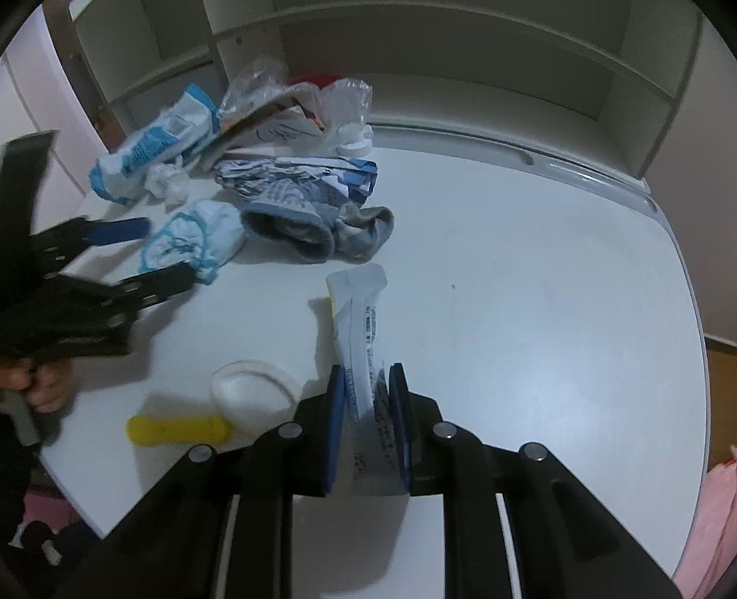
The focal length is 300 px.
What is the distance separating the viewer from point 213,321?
0.165 m

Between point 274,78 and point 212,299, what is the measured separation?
9.28 inches

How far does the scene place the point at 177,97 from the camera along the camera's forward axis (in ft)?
0.874

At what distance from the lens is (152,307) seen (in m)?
0.174

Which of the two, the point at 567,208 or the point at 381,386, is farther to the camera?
the point at 567,208

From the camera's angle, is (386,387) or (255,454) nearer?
(255,454)

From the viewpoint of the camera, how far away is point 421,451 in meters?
0.073

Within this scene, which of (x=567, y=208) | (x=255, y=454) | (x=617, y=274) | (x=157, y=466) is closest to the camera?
(x=255, y=454)

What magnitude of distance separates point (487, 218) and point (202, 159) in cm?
25.2

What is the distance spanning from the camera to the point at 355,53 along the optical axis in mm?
305

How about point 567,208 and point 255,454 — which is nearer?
point 255,454

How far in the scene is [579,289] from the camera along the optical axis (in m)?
0.158

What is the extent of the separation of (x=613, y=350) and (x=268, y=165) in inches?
10.15

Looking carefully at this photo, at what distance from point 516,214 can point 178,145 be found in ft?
1.011

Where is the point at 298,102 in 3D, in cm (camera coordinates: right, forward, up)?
(-4.7, 16.6, 13.6)

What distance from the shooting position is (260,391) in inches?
5.59

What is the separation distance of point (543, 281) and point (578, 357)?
0.172 feet

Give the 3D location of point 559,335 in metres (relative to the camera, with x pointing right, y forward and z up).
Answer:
(0.112, 0.145, -0.020)

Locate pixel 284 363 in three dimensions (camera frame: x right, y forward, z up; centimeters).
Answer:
(-4.5, 15.0, -3.4)

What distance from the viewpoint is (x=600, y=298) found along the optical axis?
0.503ft

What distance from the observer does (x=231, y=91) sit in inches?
9.03

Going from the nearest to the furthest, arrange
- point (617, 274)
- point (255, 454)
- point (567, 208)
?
point (255, 454) → point (617, 274) → point (567, 208)
